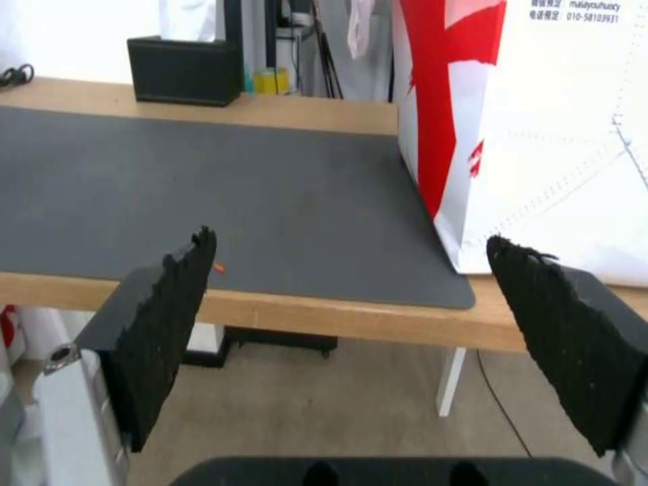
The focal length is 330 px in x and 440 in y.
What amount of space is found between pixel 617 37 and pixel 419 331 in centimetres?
22.0

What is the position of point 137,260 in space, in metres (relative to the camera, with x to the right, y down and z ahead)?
(-0.176, 0.010, 0.308)

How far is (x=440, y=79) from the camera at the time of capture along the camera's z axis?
0.957 feet

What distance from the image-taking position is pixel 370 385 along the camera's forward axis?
57.12 inches

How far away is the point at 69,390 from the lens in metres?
0.062

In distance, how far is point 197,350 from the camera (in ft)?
4.720

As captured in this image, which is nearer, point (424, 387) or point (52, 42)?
point (52, 42)

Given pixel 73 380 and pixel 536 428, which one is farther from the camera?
pixel 536 428

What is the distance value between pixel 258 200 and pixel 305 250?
10.6 centimetres

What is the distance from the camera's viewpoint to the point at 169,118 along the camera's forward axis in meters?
0.630

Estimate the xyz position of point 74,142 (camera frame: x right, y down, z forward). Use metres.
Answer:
(-0.390, -0.121, 0.507)

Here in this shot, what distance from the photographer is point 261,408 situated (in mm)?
1315

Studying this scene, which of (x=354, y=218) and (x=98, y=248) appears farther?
(x=354, y=218)

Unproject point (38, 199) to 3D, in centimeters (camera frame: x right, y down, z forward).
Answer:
(-32.6, -4.0, 37.0)

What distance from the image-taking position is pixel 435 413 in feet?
4.566

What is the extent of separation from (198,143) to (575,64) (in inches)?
19.35

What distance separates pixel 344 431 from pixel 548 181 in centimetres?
117.5

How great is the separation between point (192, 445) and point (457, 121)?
1.242 m

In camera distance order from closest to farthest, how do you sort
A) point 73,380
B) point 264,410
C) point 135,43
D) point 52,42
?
point 73,380, point 135,43, point 52,42, point 264,410

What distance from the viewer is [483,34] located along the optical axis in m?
0.247

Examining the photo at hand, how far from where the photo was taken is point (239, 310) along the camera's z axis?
29.2 centimetres

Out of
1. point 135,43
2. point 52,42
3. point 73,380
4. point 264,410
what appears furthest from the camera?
point 264,410

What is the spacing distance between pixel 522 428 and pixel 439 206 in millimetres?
1408
